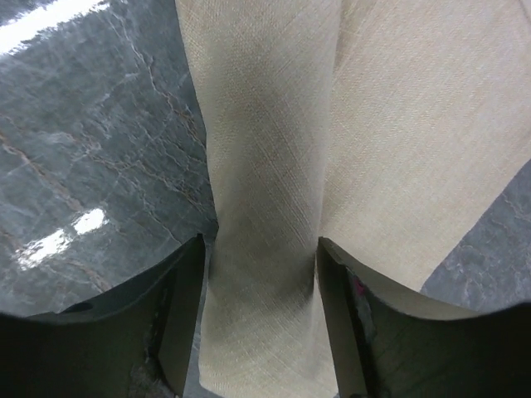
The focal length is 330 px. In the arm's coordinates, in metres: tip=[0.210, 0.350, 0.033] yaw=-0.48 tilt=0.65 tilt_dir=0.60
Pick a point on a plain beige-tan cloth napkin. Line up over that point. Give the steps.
Plain beige-tan cloth napkin: at (367, 122)
Where the gripper would land: (259, 244)
Gap right in the image ≈ 0.064 m
Gap up in the image ≈ 0.052 m
Image right, in the arm's axes = (cos(yaw), sin(yaw)) = (cos(-0.48), sin(-0.48)) = (0.887, -0.462)
Image up, in the arm's axes = (-sin(yaw), cos(yaw)) = (0.462, 0.887)
Move = gap right × image right + gap up × image up = 0.064 × (0.887, -0.462) + 0.052 × (0.462, 0.887) = (0.081, 0.017) m
Goal = tip + move = (0.210, 0.350) + (0.081, 0.017) = (0.291, 0.367) m
Length of the move = √(0.081² + 0.017²) = 0.083 m
Lined up before moving (within 0.02 m)? 0.083 ≥ 0.02, so no
